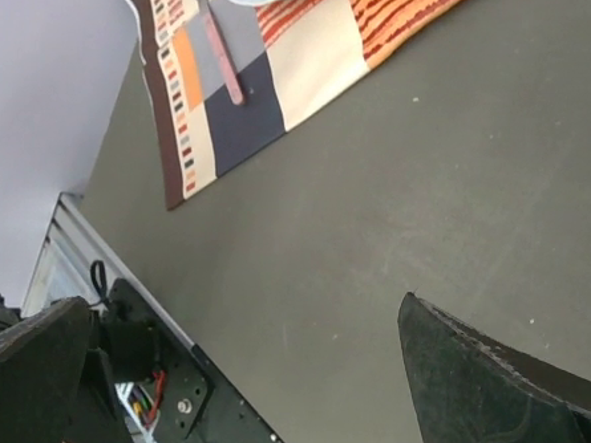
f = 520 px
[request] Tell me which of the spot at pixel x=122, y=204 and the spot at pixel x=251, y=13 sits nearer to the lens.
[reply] The spot at pixel x=251, y=13 is in front.
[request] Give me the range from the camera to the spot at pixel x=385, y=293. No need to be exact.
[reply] I'd say 38cm.
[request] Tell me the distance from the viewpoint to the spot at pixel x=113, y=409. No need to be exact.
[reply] Around 22cm.
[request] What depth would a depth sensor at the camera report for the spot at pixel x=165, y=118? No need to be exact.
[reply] Close to 58cm.
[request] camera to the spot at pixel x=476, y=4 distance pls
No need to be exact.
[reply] 36cm or so.
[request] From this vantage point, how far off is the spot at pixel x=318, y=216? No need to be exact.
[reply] 43cm or so.
